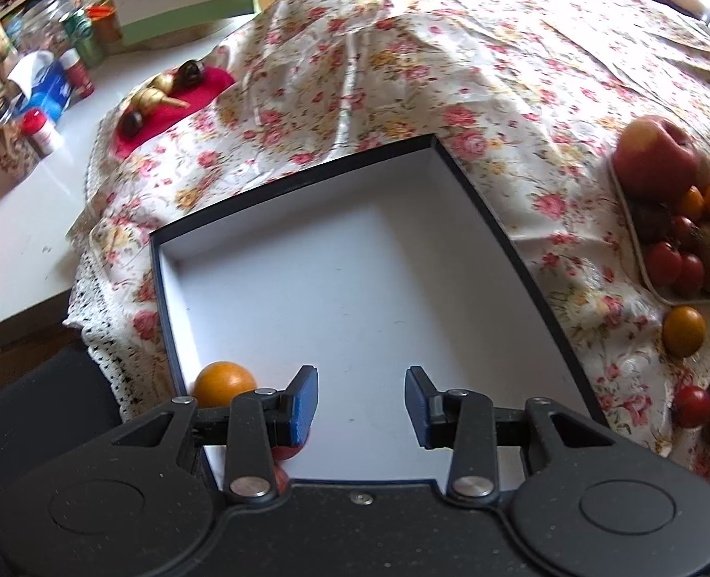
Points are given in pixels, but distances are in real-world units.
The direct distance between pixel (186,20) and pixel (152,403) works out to 24.2 in.
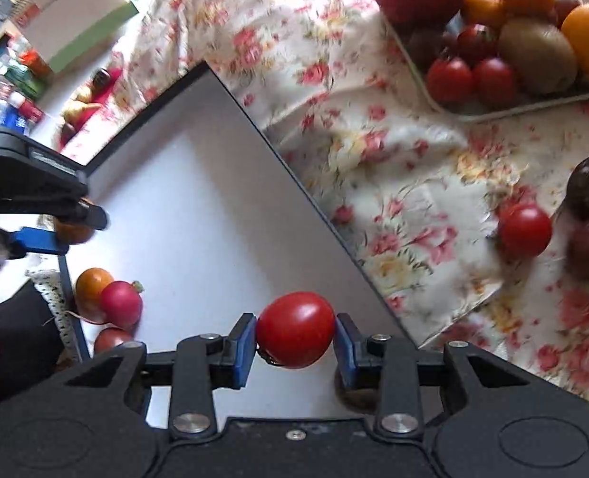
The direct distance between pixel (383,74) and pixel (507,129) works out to 3.7 in.
